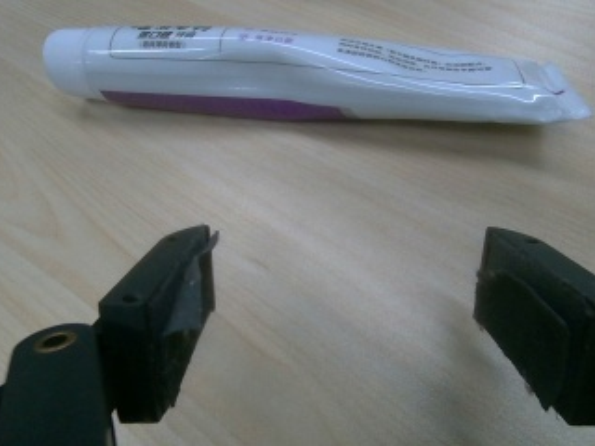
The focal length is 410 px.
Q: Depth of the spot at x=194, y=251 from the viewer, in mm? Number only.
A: 84
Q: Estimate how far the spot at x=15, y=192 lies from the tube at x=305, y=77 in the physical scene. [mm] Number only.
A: 127
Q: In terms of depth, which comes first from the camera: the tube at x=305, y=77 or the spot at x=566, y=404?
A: spot at x=566, y=404
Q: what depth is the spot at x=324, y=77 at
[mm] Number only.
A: 142
